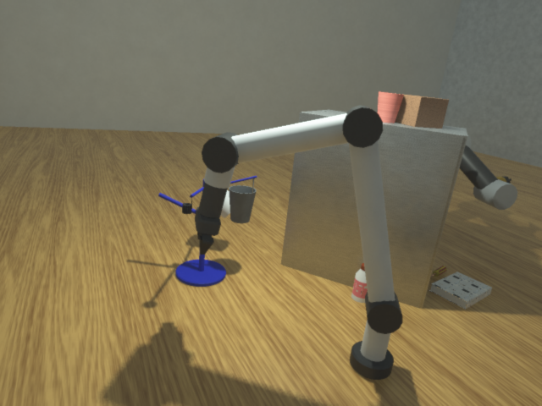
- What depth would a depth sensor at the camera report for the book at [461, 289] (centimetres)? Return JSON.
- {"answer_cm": 121.5}
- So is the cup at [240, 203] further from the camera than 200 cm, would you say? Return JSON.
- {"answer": false}
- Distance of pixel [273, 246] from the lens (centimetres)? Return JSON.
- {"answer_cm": 143.9}
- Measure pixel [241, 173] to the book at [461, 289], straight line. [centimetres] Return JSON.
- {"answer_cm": 153.6}
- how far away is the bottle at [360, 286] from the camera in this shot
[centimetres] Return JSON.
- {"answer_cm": 111.4}
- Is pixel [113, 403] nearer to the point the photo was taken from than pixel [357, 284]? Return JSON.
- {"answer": true}
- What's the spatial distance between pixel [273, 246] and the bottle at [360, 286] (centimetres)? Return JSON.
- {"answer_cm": 41.9}
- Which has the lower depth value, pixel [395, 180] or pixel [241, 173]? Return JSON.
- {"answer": "pixel [395, 180]"}
